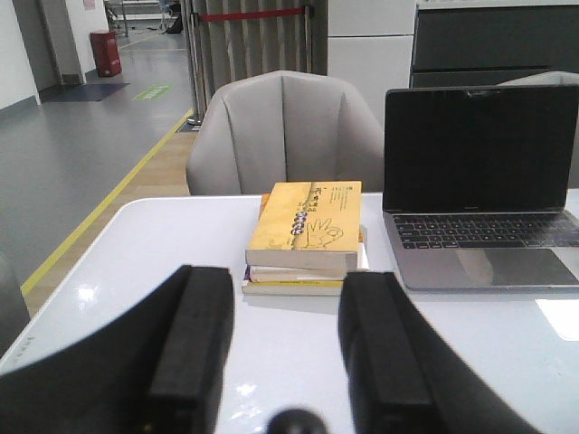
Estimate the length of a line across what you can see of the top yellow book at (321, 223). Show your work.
True size ≈ 14.3 cm
Opposite edges: (258, 220), (358, 226)
Size in pixels = sqrt((358 - 258)^2 + (226 - 220)^2) = 100 px
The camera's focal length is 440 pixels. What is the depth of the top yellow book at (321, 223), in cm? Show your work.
Depth = focal length * true size / size in pixels = 440 * 14.3 / 100 = 62.9 cm
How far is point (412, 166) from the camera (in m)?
0.740
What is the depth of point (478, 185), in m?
0.745
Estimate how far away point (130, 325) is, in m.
0.083
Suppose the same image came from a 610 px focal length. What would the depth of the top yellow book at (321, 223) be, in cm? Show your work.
Depth = focal length * true size / size in pixels = 610 * 14.3 / 100 = 87.2 cm
